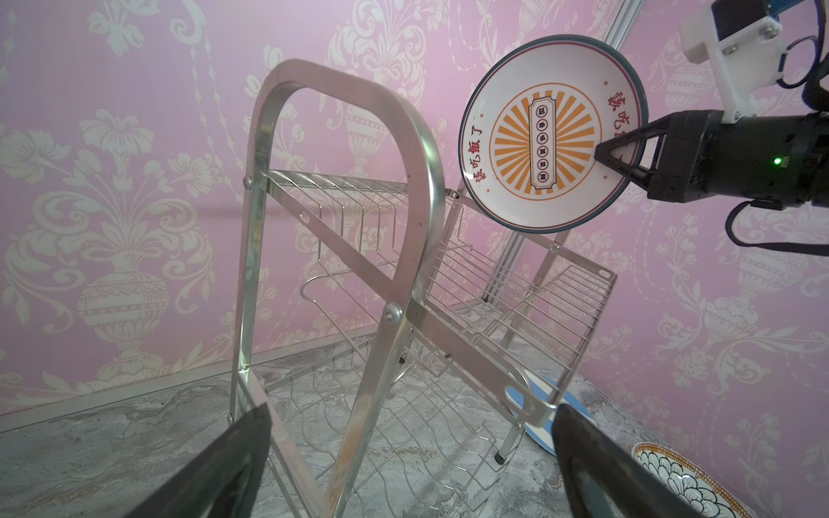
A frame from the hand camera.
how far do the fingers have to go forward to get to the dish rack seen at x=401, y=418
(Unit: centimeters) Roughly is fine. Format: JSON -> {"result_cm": 25}
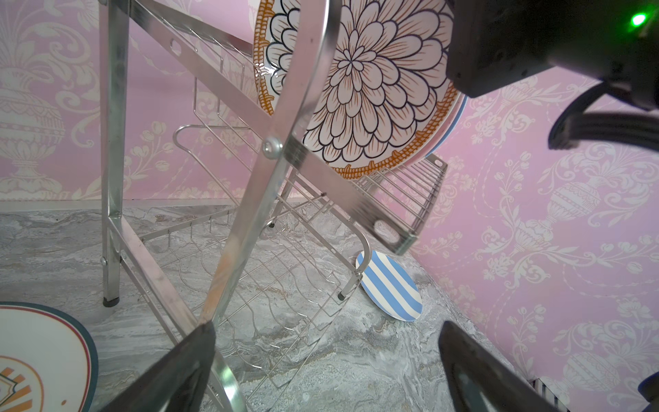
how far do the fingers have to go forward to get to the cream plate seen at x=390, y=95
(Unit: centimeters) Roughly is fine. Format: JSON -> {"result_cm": 14}
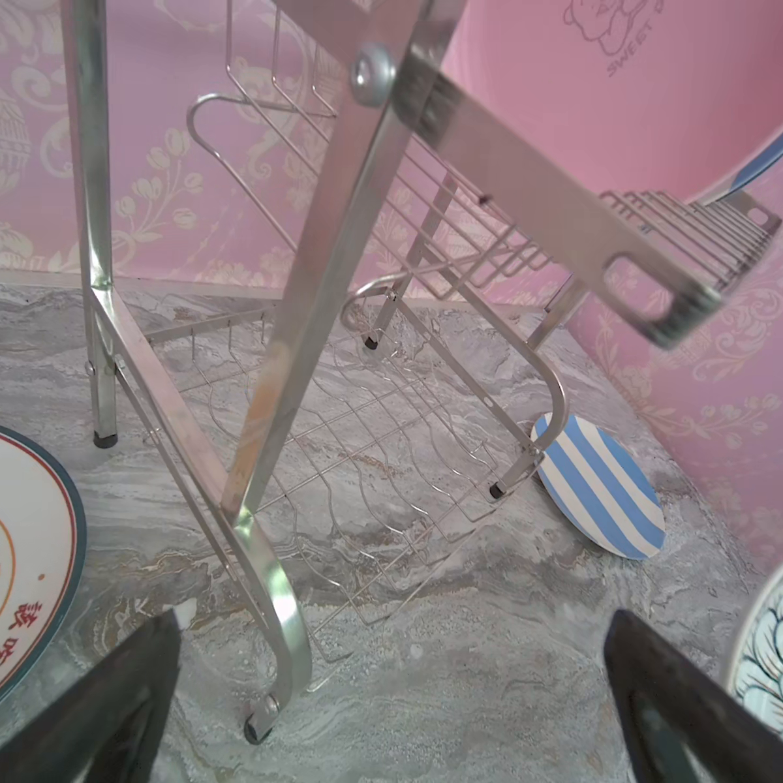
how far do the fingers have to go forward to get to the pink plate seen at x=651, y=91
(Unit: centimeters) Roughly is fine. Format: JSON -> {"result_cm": 13}
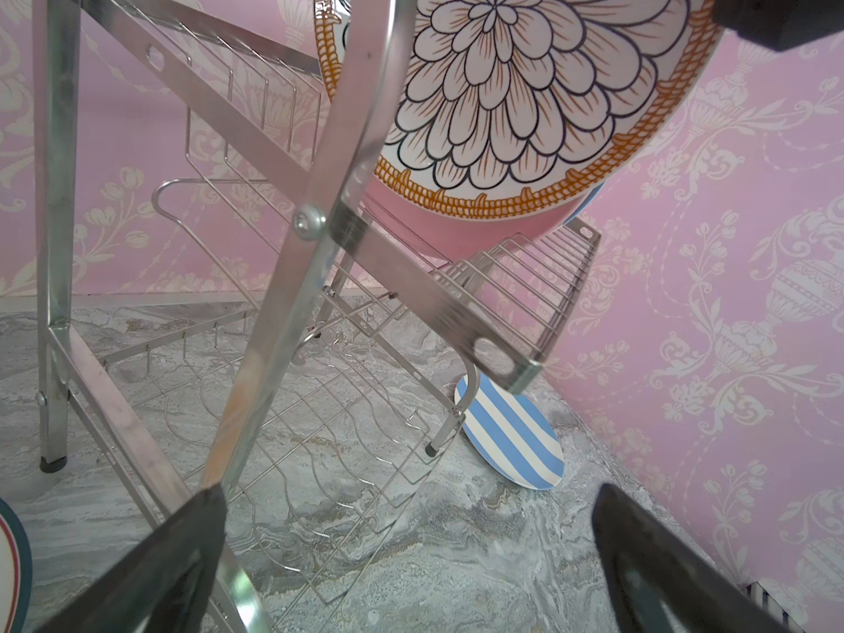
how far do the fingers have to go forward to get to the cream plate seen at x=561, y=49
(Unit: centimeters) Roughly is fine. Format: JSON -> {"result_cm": 17}
